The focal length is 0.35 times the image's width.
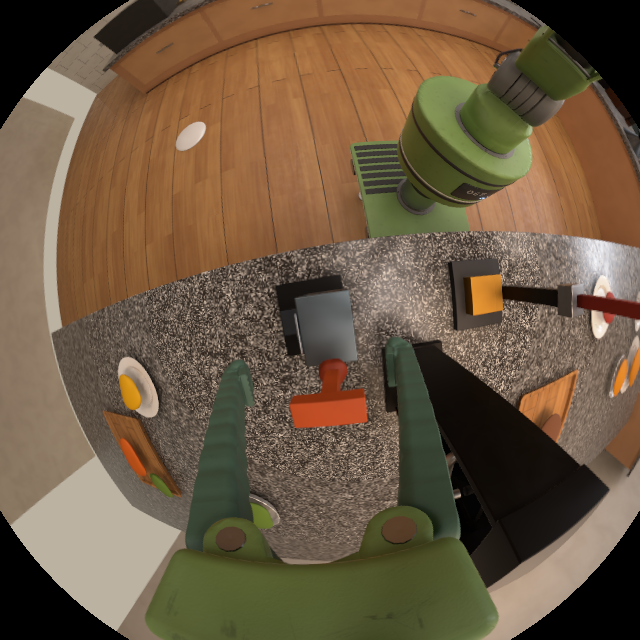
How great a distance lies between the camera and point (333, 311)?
14.23 inches

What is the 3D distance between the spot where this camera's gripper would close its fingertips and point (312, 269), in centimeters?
38.9

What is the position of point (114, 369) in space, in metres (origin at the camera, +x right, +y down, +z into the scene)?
(-0.972, 0.234, 0.727)

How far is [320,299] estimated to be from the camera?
14.19 inches

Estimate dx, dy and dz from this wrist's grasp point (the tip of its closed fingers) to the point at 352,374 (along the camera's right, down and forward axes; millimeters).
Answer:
(93, 102, 379)

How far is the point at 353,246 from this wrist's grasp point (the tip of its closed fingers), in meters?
0.412

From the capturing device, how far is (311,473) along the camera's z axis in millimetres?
685

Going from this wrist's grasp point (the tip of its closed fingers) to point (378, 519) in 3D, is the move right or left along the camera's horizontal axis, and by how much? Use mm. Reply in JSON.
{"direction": "right", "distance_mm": 18}

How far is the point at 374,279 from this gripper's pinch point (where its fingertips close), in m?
0.393

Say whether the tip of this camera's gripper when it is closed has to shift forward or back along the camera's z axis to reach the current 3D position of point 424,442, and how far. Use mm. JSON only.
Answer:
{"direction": "back", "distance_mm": 154}

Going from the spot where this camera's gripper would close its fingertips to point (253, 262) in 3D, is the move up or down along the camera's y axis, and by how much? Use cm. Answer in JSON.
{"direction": "up", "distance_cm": 20.7}

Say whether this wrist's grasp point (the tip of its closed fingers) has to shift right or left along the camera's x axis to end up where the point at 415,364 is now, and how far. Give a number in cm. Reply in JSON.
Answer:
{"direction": "right", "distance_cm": 7.4}

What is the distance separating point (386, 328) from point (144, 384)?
94.3 centimetres

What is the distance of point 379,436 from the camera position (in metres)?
0.633

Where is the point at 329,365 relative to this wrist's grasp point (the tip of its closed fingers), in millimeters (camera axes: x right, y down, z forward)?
(18, 25, 133)

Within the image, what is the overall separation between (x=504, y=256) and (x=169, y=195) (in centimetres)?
234.6

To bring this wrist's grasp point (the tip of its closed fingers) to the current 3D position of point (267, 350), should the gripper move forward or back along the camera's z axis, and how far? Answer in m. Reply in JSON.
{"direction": "forward", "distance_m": 0.392}

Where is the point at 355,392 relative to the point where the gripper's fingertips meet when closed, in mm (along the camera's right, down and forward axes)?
(44, 37, 27)

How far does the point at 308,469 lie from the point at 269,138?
2109 millimetres

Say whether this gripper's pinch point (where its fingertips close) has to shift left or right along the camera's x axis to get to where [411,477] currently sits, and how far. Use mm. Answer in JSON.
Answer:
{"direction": "right", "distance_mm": 33}
